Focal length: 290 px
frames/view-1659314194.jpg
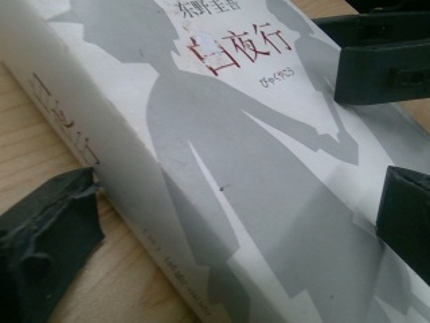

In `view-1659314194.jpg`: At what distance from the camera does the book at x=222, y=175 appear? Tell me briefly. That's 2.9 inches.
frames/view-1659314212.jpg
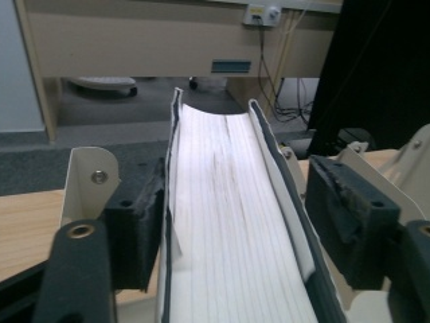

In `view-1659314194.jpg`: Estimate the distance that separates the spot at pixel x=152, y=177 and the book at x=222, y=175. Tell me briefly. About 0.7 inches, straight-line.
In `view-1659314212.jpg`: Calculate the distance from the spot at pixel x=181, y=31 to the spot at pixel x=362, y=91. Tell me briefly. Looks like 35.0 inches.
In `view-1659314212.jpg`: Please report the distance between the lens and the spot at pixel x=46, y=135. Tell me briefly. 53.7 inches.
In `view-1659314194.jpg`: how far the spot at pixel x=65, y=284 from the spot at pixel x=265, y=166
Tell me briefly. Approximately 2.3 inches.
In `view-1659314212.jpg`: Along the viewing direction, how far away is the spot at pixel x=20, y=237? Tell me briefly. It's 11.8 inches away.
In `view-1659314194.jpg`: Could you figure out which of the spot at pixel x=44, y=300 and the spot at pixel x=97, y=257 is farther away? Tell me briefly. That's the spot at pixel x=97, y=257.
